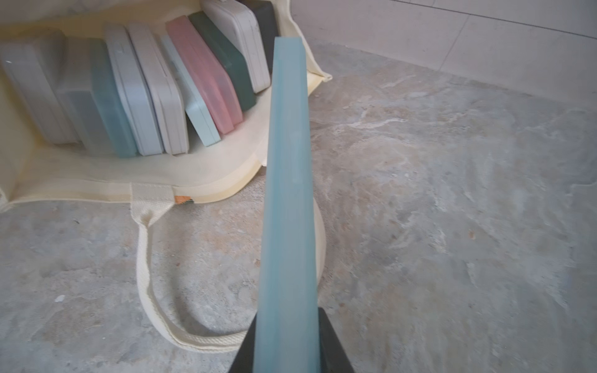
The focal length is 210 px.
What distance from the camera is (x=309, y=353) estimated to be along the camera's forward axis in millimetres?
68

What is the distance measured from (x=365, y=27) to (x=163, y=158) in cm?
42.7

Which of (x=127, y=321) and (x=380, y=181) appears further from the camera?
(x=380, y=181)

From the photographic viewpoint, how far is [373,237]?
0.236 meters

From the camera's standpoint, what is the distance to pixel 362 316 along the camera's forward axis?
0.199 meters

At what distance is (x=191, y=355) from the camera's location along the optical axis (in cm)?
18.7

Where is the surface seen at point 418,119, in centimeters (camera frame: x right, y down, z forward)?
(20.1, -11.1, 32.8)

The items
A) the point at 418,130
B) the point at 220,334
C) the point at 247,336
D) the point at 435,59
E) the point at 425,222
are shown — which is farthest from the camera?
the point at 435,59

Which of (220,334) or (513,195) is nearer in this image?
(220,334)

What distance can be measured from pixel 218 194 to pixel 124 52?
166 mm

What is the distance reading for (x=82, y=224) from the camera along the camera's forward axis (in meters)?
0.255

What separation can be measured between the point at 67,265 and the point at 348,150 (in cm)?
36.1

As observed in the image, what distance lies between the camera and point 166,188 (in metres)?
0.246

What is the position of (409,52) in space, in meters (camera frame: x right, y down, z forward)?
(0.231, -0.258, 0.404)

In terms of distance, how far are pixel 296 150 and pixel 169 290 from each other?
0.662 feet

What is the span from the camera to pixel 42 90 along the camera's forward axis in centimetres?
18.3

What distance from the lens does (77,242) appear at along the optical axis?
24.3cm

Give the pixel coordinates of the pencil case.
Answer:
(288, 193)
